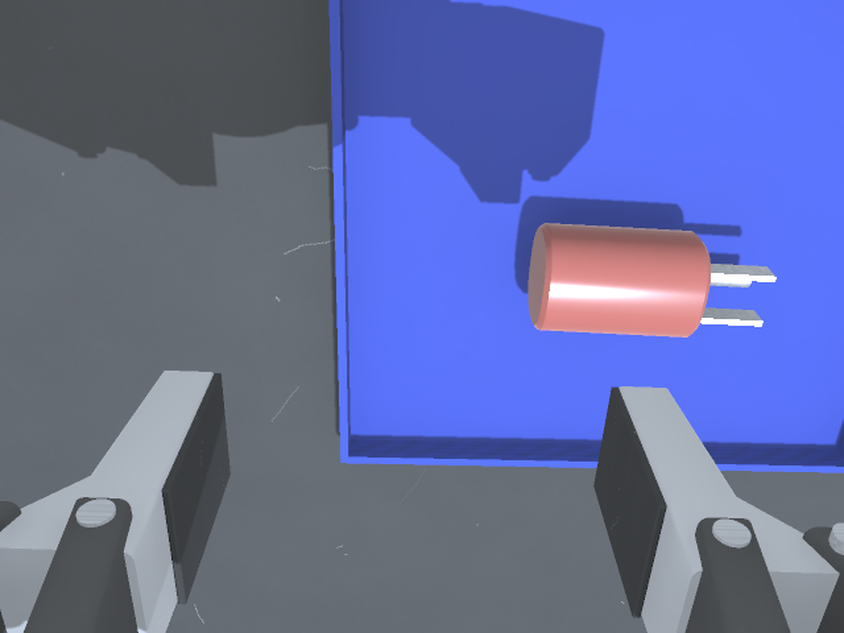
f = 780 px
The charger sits 0.081 meters from the gripper's fingertips.
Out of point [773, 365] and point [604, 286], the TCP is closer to point [604, 286].
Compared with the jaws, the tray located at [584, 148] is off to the right.
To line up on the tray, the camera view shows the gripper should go up.
